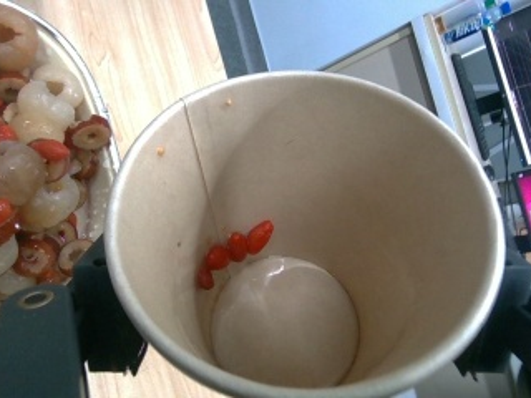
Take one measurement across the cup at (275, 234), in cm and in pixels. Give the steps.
True span ≈ 7.4 cm
Opposite edges: (105, 234), (500, 234)
Span in the image = 500 - 105 = 395 px
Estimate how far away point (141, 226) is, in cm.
8.0
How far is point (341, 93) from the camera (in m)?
0.093
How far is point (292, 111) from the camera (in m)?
0.099
